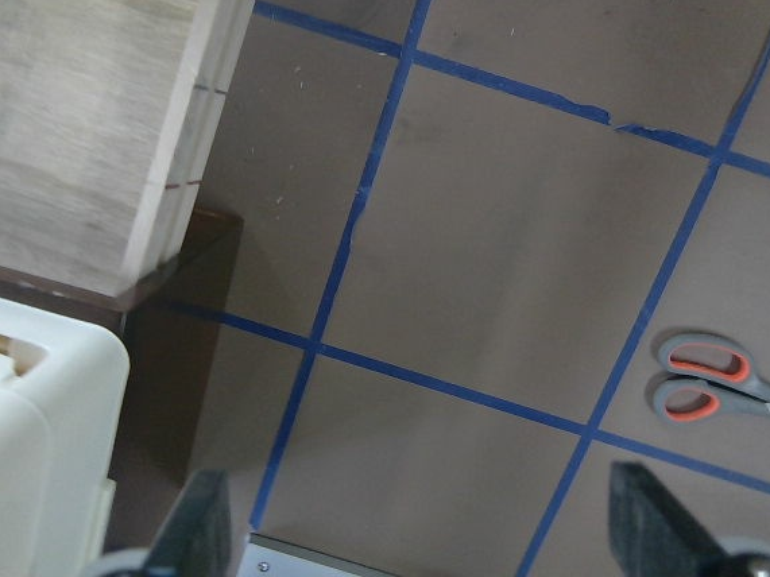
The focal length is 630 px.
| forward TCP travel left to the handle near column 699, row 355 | 331 millimetres |
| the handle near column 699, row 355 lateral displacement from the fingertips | right 246 millimetres |
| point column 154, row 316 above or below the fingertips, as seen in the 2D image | above |
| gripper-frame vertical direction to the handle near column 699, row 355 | down |
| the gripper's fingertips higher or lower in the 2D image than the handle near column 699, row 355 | lower |
